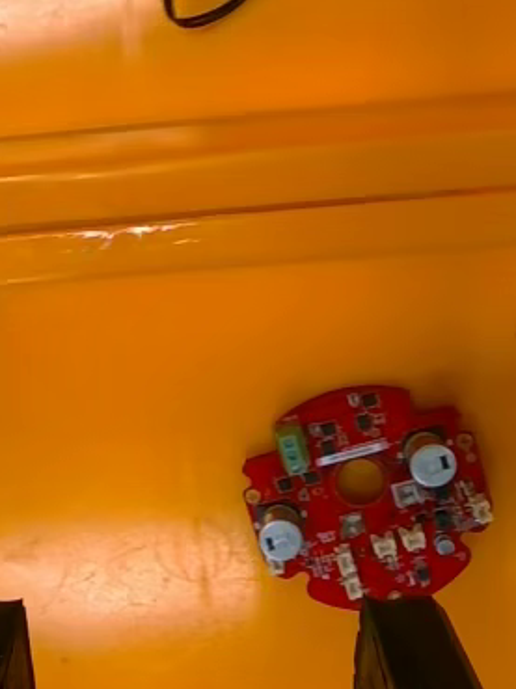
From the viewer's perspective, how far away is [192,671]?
33.8 centimetres

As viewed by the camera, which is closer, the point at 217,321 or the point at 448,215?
the point at 448,215

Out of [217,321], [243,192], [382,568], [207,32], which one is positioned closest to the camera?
[243,192]

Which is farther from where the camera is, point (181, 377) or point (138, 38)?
point (181, 377)

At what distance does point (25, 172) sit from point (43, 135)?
0.063 meters

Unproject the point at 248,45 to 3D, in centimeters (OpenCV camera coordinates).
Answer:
(-0.3, -10.2, 24.2)

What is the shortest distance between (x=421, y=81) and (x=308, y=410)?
128 mm

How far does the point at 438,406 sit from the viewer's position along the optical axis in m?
0.289

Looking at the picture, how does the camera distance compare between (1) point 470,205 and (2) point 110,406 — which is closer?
(1) point 470,205

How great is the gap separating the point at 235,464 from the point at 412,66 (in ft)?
0.539

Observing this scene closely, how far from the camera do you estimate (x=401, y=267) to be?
0.271 meters

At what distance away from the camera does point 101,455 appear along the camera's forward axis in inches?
11.72

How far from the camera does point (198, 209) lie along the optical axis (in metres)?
0.198

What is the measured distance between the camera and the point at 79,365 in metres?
0.284

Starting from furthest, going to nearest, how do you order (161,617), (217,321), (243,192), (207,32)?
1. (161,617)
2. (217,321)
3. (207,32)
4. (243,192)

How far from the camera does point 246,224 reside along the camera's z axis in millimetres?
199

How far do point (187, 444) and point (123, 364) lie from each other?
4.2 cm

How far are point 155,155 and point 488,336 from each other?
0.148m

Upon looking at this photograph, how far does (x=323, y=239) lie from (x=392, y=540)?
5.57 inches

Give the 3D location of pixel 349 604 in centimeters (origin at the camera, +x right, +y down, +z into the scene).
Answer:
(3.6, 10.3, 30.5)

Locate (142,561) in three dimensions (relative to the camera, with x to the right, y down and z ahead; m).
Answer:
(-0.049, 0.091, 0.316)

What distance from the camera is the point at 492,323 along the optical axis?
27.9cm

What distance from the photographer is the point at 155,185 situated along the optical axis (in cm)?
19.6
